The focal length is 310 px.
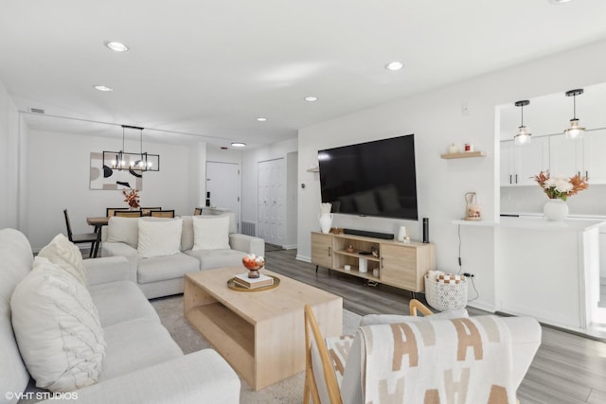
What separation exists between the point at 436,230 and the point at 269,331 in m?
2.46

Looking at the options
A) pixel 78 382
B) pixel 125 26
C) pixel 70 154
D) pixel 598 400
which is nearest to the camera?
pixel 78 382

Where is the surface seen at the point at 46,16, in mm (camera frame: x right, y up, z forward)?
(-1793, 1299, 2158)

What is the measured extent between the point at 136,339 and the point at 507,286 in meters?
3.25

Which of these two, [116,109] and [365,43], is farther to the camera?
[116,109]

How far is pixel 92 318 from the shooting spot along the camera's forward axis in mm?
1319

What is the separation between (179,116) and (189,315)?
10.8 ft

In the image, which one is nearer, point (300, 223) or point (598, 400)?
point (598, 400)

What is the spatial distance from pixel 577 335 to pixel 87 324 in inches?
134

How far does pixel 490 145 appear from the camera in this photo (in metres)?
3.06

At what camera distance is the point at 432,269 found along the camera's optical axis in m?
3.46

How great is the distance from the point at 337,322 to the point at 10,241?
2.07 metres

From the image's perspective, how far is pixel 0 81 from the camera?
132 inches

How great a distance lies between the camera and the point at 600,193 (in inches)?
175

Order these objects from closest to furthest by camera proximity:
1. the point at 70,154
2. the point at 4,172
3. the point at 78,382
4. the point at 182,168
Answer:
the point at 78,382 < the point at 4,172 < the point at 70,154 < the point at 182,168

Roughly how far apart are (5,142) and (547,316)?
232 inches

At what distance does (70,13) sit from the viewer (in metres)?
2.12

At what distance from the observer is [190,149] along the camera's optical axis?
7586 mm

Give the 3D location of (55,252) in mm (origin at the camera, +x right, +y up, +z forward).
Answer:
(-1524, -309, 1898)

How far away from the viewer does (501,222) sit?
9.53 ft

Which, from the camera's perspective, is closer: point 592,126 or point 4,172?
point 4,172

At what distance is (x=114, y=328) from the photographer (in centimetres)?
166

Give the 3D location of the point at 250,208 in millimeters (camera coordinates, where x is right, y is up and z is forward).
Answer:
(-1365, -172, 8008)
